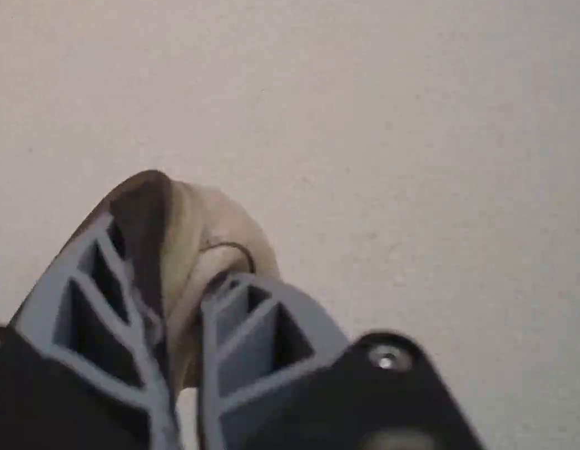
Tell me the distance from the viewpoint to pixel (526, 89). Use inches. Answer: 11.9 inches
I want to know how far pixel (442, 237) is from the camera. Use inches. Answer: 11.4 inches
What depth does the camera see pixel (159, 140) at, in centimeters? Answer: 32.5 centimeters
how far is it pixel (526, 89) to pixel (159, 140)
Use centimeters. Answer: 21.2 centimeters
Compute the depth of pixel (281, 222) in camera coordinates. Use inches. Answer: 11.9 inches
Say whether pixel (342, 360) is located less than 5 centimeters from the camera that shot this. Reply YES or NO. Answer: NO
